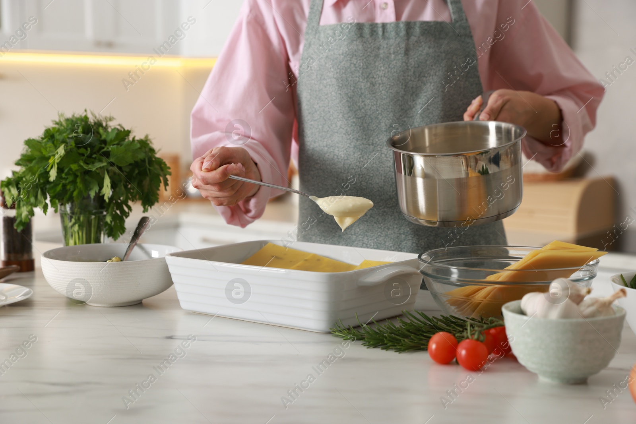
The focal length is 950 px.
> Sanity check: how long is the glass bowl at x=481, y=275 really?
Taking its longest dimension, the glass bowl at x=481, y=275 measures about 198 mm.
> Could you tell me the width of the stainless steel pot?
The width of the stainless steel pot is 157 mm.
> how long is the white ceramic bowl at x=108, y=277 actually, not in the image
The actual length of the white ceramic bowl at x=108, y=277 is close to 167 mm.
